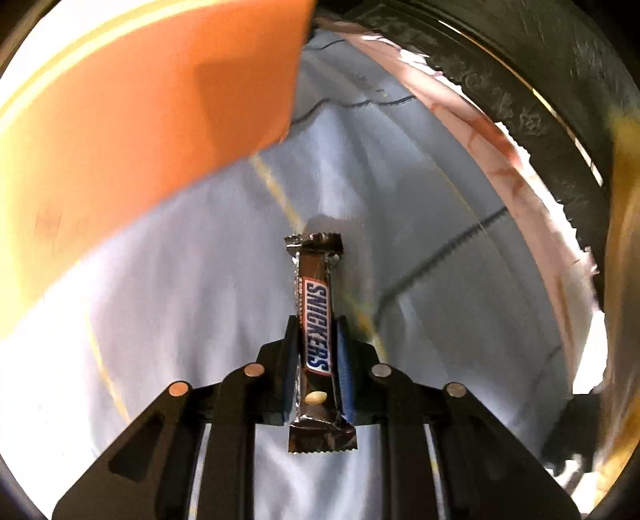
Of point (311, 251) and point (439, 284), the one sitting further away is point (439, 284).
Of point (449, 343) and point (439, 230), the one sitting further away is point (439, 230).
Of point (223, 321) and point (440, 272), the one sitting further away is point (440, 272).
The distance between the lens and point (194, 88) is 77mm.
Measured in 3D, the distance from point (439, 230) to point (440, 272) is 34mm.
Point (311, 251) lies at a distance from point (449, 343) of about 104mm.
